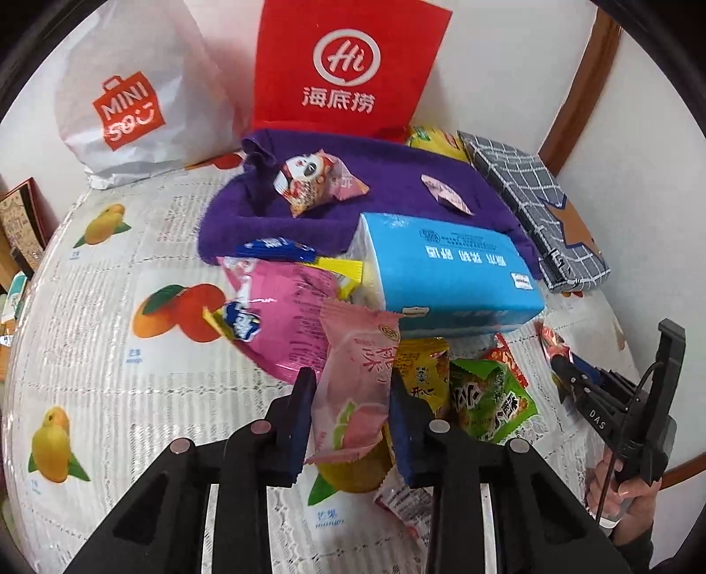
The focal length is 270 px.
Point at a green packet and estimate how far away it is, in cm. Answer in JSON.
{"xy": [489, 399], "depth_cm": 13.5}
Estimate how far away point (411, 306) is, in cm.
15.8
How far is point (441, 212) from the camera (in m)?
0.32
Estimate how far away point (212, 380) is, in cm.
16.0
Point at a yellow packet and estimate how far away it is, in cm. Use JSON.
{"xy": [432, 140], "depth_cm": 37.6}
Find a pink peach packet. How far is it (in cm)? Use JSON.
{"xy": [351, 399], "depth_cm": 9.2}
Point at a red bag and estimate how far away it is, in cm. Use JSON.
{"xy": [339, 94], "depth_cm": 27.7}
